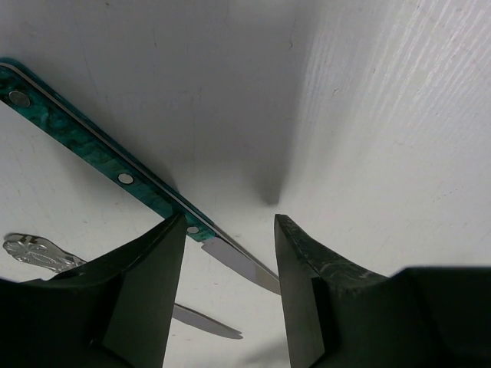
Question: How much more forward travel do the fingers need to be level with the teal-handled knife at (24, 92)? Use a full sentence.
Answer: The remaining forward travel before the fingers are even with the teal-handled knife at (24, 92) is 0.7 centimeters.

Question: How big is the gap between the gripper tips and the slim grey knife at (31, 249)? Use a full sentence.
Answer: Measured from the fingertips, the slim grey knife at (31, 249) is 12.0 centimeters away.

Question: What side-to-side motion aligns the claw with the teal-handled knife at (24, 92)? Use a full sentence.
Answer: Measured left/right from the fingertips, the teal-handled knife at (24, 92) sits 6.8 centimeters to the left.

